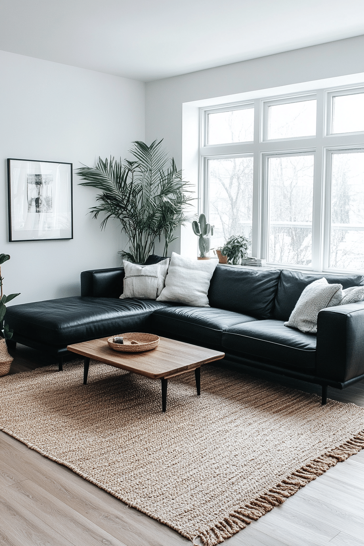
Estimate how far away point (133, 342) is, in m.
3.37
